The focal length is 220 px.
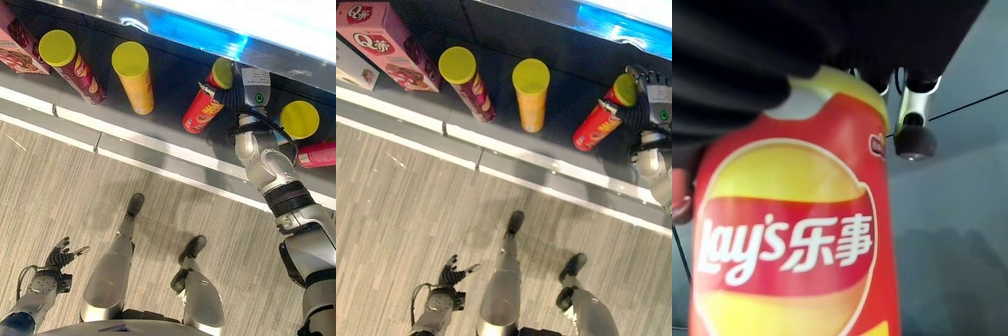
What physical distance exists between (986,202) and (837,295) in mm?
207

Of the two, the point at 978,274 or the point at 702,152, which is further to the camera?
the point at 978,274

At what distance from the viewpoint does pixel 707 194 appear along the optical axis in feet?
0.20

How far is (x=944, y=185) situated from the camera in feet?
0.72

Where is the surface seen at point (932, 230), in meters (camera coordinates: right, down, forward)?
(0.100, 0.067, 0.233)

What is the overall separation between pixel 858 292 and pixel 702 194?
5.1 centimetres

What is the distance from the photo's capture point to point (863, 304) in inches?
2.32

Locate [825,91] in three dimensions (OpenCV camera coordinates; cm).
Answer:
(-0.4, -2.1, 6.3)

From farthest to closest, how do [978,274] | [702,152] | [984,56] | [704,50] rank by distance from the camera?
[978,274], [984,56], [702,152], [704,50]

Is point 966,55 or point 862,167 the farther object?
point 966,55

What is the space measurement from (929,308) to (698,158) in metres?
0.28

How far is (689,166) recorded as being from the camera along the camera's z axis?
67mm

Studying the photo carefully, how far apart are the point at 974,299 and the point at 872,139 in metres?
0.25

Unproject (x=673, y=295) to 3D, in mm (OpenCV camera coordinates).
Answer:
(-309, 237, 413)

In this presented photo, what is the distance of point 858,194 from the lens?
2.50 inches

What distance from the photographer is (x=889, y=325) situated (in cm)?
6.4

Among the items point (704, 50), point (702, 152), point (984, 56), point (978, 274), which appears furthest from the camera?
point (978, 274)

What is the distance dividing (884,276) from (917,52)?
0.07 m

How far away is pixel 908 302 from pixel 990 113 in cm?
22.6

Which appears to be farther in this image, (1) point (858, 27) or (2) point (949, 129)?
(2) point (949, 129)

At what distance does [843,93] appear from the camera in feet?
0.22

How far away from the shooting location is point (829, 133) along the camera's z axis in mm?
62

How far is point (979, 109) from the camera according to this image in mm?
199
